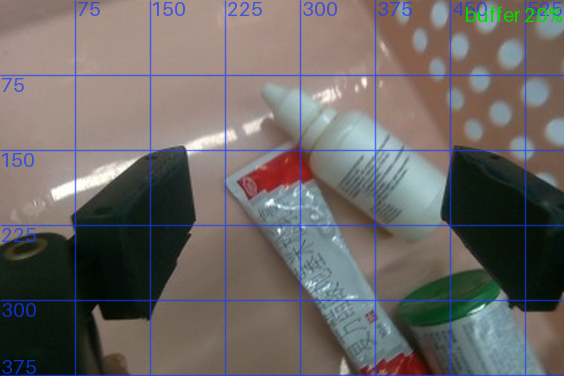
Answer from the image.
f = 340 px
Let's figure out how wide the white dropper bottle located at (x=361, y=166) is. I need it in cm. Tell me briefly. Roughly 2.8cm.
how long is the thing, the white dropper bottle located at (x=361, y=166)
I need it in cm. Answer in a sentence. My estimate is 8.2cm.
